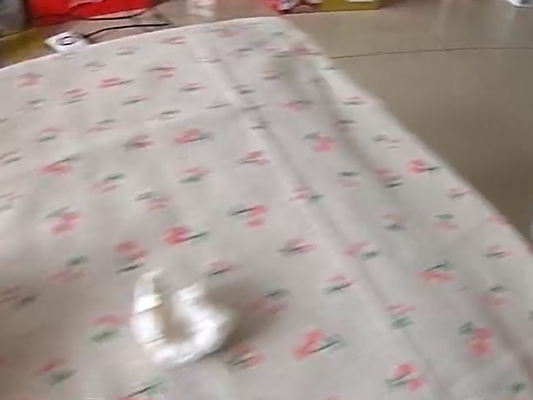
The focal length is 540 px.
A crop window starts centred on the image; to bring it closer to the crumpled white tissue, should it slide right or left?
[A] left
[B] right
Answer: [A] left
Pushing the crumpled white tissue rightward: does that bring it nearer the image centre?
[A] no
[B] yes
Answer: [B] yes
